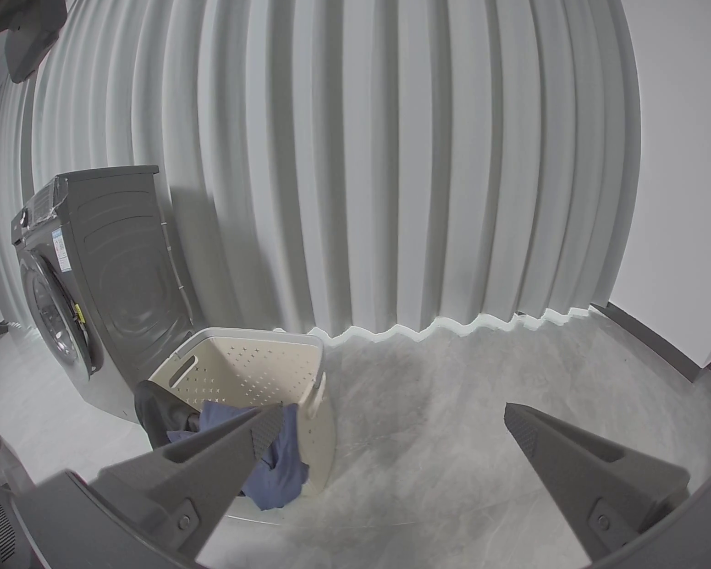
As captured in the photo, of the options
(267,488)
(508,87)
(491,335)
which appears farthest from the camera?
(491,335)

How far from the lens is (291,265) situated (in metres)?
0.99

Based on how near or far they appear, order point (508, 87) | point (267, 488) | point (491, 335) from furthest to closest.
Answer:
point (491, 335) → point (508, 87) → point (267, 488)

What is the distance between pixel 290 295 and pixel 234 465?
39.03 inches

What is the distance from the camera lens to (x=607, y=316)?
3.183ft

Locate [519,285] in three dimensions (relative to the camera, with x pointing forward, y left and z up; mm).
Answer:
(967, -769, -3)

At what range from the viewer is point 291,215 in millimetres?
929

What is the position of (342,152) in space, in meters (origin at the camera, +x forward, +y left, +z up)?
(0.850, 0.061, 0.505)

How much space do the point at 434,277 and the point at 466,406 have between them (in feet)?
1.79

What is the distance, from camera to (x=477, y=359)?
89.2cm

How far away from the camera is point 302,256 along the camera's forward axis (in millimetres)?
1019

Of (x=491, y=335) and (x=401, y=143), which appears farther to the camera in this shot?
(x=491, y=335)

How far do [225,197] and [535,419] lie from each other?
1.07 meters

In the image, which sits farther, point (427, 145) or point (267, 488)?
point (427, 145)

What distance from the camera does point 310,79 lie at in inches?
27.02

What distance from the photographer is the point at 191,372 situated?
548mm

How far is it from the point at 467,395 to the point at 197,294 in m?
1.22

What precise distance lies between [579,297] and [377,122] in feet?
4.64

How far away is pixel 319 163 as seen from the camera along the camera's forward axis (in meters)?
0.81

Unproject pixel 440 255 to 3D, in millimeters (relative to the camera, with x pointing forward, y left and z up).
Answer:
(988, -366, 127)

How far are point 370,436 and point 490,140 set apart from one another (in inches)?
43.97

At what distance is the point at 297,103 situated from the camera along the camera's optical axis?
30.08 inches

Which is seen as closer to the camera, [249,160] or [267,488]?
[267,488]
